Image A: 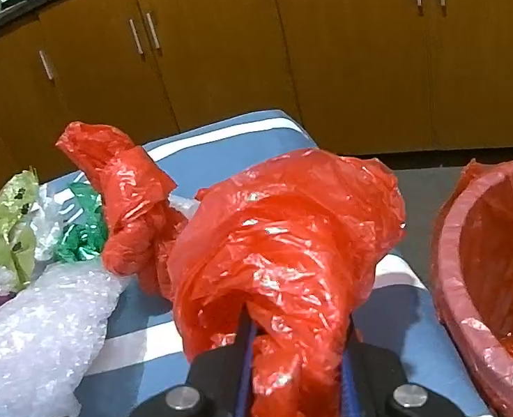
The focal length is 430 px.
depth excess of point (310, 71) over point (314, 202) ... 95cm
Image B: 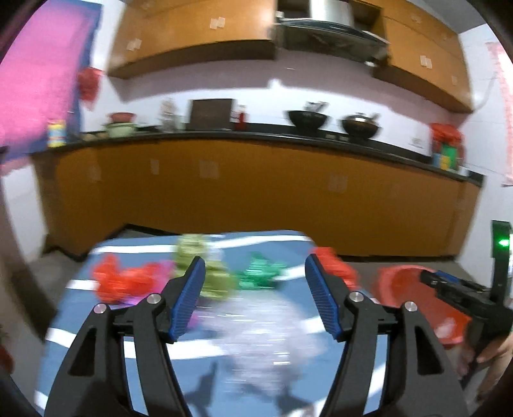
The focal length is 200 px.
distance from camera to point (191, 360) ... 18cm
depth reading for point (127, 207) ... 132cm
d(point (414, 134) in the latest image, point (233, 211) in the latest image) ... 180cm
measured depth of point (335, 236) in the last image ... 119cm
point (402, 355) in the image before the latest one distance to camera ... 21cm
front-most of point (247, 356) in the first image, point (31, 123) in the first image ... Point (247, 356) in the first image
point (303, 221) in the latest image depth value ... 118cm
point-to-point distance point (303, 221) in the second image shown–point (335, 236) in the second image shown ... 25cm
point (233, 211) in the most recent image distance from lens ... 122cm
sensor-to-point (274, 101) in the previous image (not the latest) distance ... 116cm
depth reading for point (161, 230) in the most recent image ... 137cm
